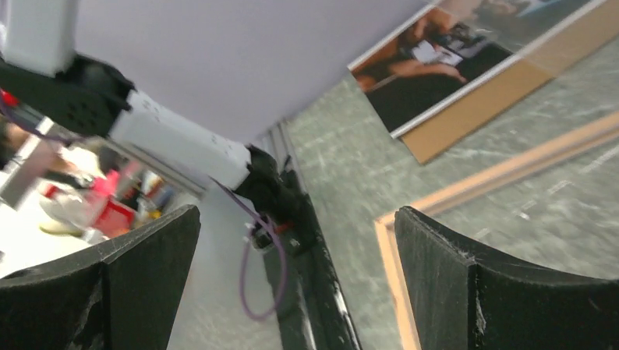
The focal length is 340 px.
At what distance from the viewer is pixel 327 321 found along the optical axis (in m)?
0.48

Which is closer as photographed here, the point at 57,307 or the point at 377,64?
the point at 57,307

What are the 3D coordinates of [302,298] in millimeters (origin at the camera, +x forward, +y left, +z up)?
(528, 12, -191)

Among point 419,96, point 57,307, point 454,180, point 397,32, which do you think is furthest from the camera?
point 397,32

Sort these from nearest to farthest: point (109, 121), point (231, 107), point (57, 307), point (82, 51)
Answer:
1. point (57, 307)
2. point (109, 121)
3. point (82, 51)
4. point (231, 107)

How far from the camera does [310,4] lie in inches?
27.26

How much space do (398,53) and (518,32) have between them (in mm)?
227

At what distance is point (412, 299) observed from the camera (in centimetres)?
12.6

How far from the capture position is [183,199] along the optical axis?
96.8 centimetres

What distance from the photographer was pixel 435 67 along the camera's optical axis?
61.6 cm

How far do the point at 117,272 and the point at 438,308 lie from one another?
90 mm

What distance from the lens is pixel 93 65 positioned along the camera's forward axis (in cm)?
43.6

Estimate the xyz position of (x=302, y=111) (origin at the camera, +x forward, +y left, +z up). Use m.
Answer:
(0.837, 0.018, 0.159)

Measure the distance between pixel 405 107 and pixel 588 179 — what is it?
0.991 ft

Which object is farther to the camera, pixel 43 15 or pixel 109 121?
pixel 109 121

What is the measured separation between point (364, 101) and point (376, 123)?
0.08 metres

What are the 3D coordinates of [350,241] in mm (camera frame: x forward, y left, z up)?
(535, -64, -104)

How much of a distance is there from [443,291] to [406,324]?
34.2cm

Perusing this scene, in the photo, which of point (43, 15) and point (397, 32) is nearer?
point (43, 15)

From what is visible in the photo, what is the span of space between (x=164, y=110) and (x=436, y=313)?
1.567 ft

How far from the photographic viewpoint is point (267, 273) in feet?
1.98

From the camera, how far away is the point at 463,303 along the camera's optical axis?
0.08 metres

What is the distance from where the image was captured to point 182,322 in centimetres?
68.6
